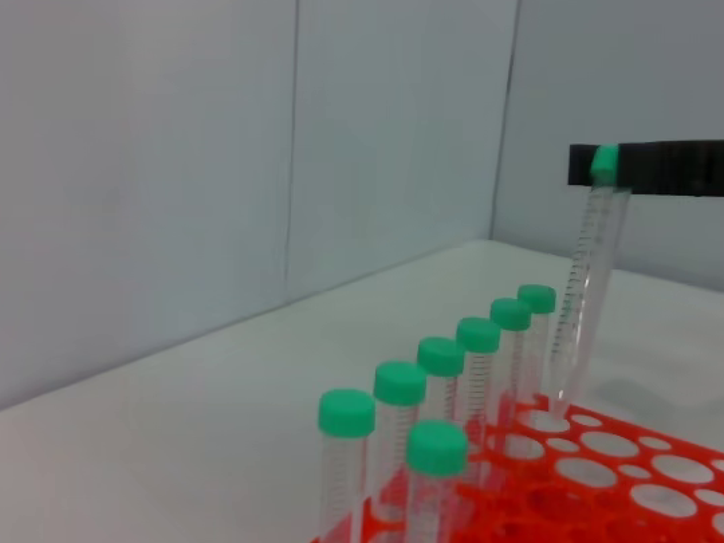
<question>Could you estimate how far point (303, 338) is from the camera, in cm? Roughly is fine.</question>
<answer>That's 66 centimetres.</answer>
<question>i need the depth for point (74, 24)
I need it in cm. Roughly is fine.</question>
<answer>Approximately 49 centimetres.</answer>
<question>What's the camera's distance to point (98, 254), in cm? Roughly is fine.</question>
<answer>The camera is 54 centimetres from point (98, 254).</answer>
<question>Give me the depth of point (343, 225). I need it in cm. Roughly is fine.</question>
<answer>The depth is 76 centimetres.</answer>
<question>If you measured straight from point (282, 487) to point (524, 152) with a ruler, what would you get, in cm? Roughly is fine.</question>
<answer>Estimated: 62 centimetres.</answer>
<question>Find which of point (282, 487) and point (524, 152) lies farther from the camera.</question>
<answer>Point (524, 152), by depth.</answer>
